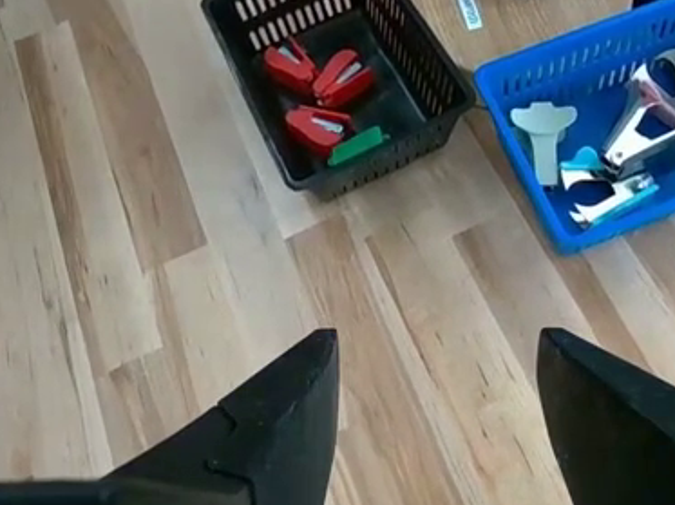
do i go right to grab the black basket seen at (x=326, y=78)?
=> No.
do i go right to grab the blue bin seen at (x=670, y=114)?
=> Yes.
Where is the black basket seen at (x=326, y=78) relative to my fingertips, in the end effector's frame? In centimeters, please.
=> Left 5.2 centimeters, up 2.6 centimeters, forward 29.4 centimeters.
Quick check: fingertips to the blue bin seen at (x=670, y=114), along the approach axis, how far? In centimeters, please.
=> Roughly 24.6 centimeters.
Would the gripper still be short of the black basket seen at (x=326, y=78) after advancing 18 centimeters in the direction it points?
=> Yes.
